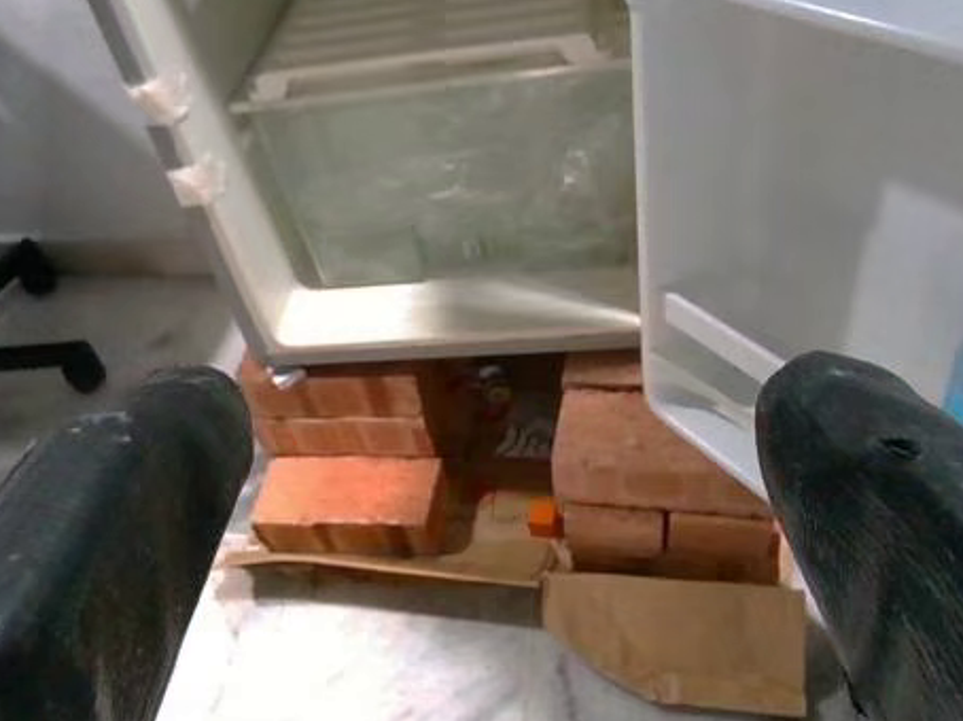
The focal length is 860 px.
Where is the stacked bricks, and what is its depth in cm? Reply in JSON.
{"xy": [351, 488], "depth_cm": 97.8}
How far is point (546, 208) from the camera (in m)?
0.845
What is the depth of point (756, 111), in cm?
49.3
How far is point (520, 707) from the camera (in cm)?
84.4
